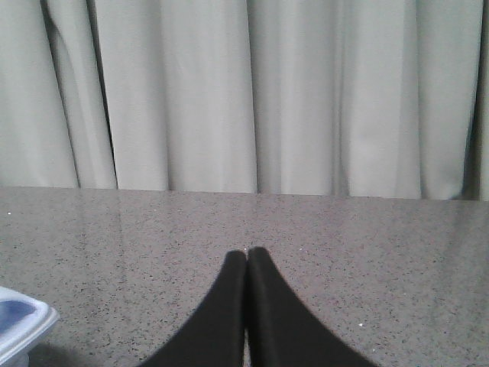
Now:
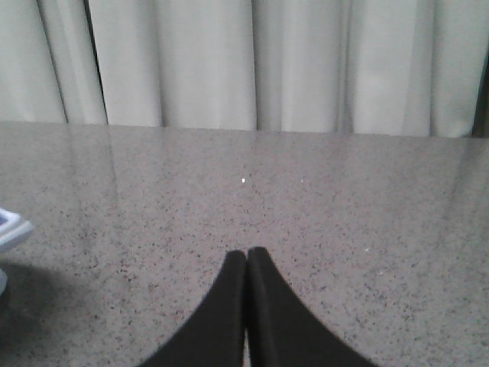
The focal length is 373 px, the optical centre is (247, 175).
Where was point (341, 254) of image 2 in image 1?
[337, 330]
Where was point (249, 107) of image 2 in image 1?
[250, 172]
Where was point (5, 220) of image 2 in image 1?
[34, 309]
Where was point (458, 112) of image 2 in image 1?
[447, 175]
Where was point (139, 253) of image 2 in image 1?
[148, 330]
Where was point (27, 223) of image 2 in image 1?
[54, 311]
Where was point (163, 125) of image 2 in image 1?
[170, 189]
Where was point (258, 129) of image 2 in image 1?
[259, 192]
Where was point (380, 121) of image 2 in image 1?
[374, 184]
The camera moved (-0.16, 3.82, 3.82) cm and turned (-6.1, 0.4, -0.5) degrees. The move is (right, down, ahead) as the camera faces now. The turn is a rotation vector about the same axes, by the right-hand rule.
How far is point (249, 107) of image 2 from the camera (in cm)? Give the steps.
Same point in image 1: (250, 172)
Lens distortion: small
With the camera's turn undone = (250, 172) rotated by (6.1, -0.4, 0.5) degrees = (248, 132)
Disparity in y = 132 − 107 = 25 px
Pixels from centre = 132 − 175 = -43 px
Depth = (focal length × move down − pixels from centre × move ahead) ÷ disparity = (373 × 3.82 − (-43) × 3.82) ÷ 25 = (1424.86 − (-164.26)) ÷ 25 = 1589.12 ÷ 25 = 63.6 cm
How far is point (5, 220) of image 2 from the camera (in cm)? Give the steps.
Same point in image 1: (34, 309)
Lens distortion: small
With the camera's turn undone = (34, 309) rotated by (6.1, -0.4, 0.5) degrees = (36, 264)
Disparity in y = 264 − 220 = 44 px
Pixels from centre = 264 − 175 = 89 px
Depth = (focal length × move down − pixels from centre × move ahead) ÷ disparity = (373 × 3.82 − 89 × 3.82) ÷ 44 = (1424.86 − 339.98) ÷ 44 = 1084.88 ÷ 44 = 24.7 cm
